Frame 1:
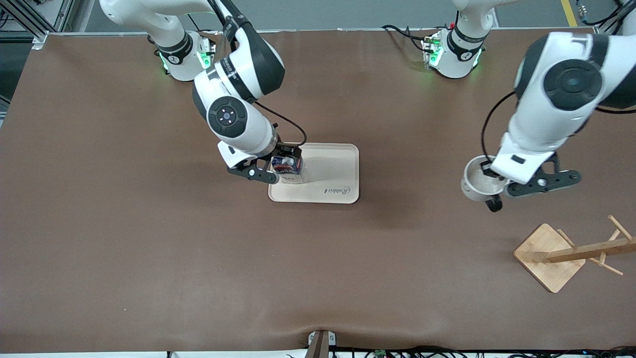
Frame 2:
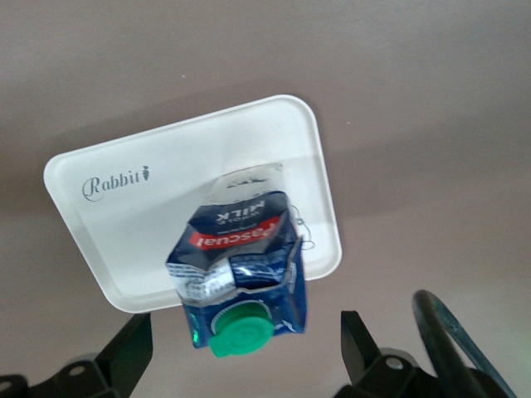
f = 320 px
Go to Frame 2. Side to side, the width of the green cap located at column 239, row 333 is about 4 centimetres.
